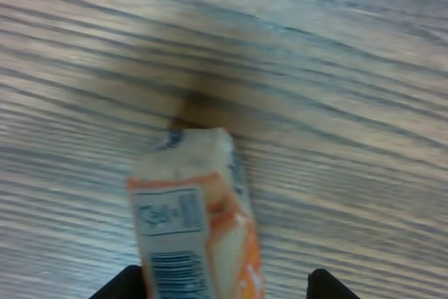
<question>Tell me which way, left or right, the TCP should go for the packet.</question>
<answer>Left</answer>
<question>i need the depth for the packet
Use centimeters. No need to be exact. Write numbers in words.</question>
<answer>Nine centimetres</answer>
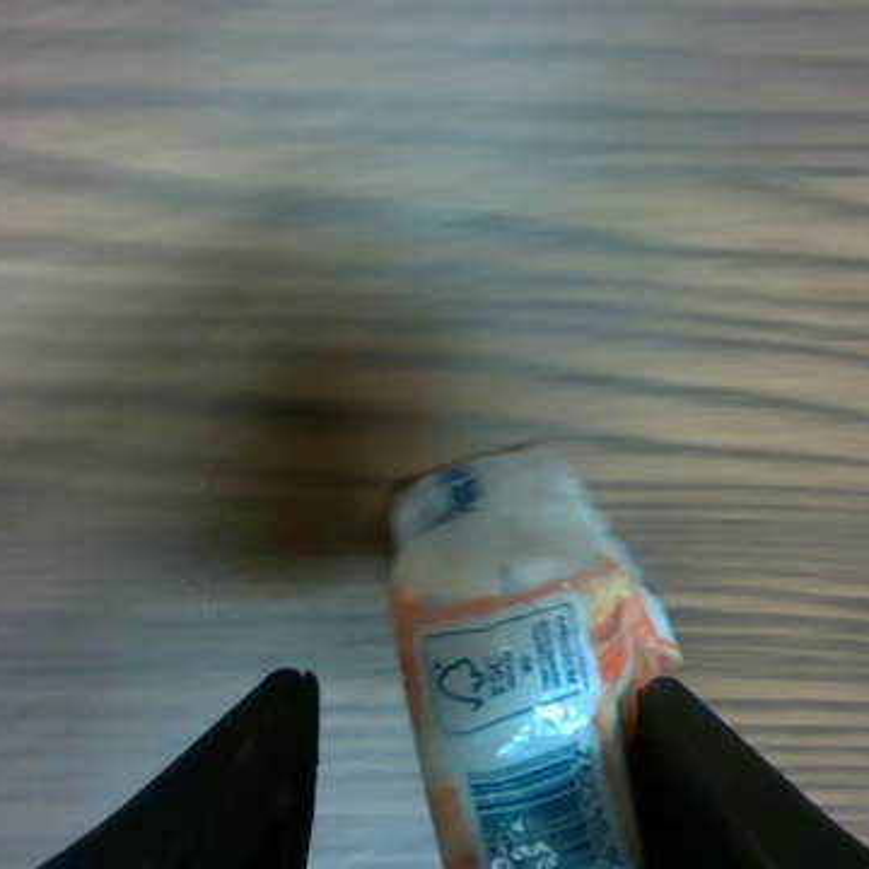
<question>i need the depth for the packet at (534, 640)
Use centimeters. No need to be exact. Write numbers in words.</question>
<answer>Eight centimetres</answer>
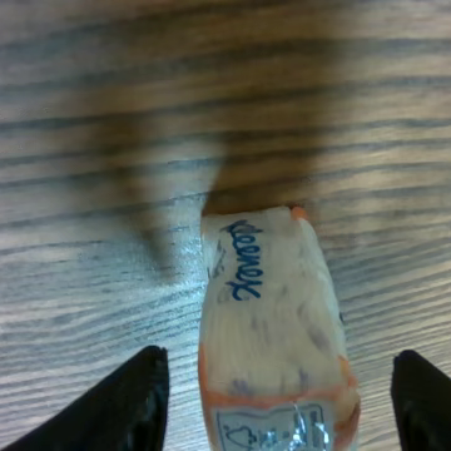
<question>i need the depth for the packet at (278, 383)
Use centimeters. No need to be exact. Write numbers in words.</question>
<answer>Seven centimetres</answer>
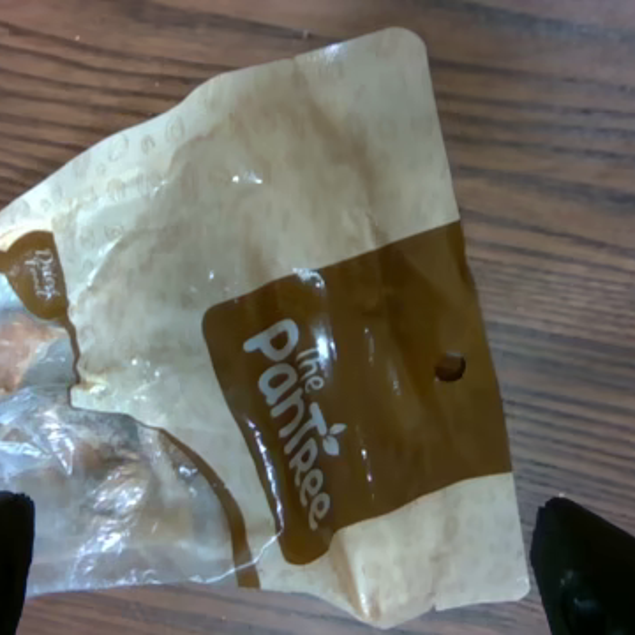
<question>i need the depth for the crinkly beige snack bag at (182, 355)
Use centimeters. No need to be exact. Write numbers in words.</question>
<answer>Thirteen centimetres</answer>
